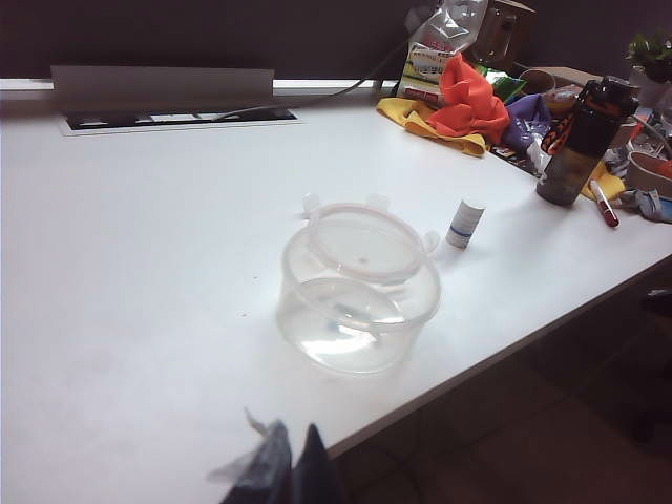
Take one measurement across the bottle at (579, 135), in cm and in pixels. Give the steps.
Actual size ~ 8.7 cm
Edge pixels: (559, 122), (604, 152)
Size in the image = sqrt((604 - 559)**2 + (152 - 122)**2) = 54 px
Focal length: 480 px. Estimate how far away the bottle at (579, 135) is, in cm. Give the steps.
Depth = focal length * actual size / size in the image = 480 * 8.7 / 54 = 77.3 cm
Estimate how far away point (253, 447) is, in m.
0.364
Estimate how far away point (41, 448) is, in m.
0.328
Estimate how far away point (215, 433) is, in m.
0.367
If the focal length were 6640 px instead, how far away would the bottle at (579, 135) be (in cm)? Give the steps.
Depth = focal length * actual size / size in the image = 6640 * 8.7 / 54 = 1069.8 cm
